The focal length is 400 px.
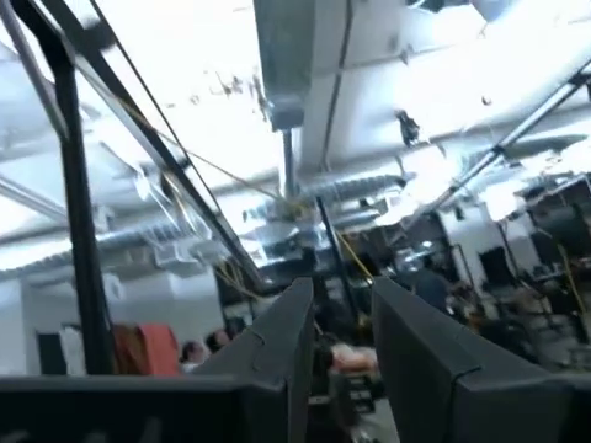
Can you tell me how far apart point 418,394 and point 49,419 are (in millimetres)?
62

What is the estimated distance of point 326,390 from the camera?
604 millimetres

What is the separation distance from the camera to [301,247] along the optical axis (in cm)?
549.2

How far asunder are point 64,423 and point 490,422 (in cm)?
5.0

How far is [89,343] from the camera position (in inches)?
28.97

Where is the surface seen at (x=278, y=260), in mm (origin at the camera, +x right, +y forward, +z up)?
(-220, 5427, -527)

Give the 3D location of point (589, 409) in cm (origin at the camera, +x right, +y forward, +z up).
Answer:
(2.7, 3.6, -1.7)

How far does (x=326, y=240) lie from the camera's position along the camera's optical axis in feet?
17.850

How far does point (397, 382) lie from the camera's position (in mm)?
87

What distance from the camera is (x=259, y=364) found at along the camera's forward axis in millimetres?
60

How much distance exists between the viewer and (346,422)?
1.873 feet

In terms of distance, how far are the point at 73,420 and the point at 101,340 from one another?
2.666 ft

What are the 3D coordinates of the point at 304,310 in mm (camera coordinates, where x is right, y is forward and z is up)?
(2, 83, -19)

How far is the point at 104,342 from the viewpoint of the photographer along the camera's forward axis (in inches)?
29.42

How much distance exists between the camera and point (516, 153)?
195.51 inches
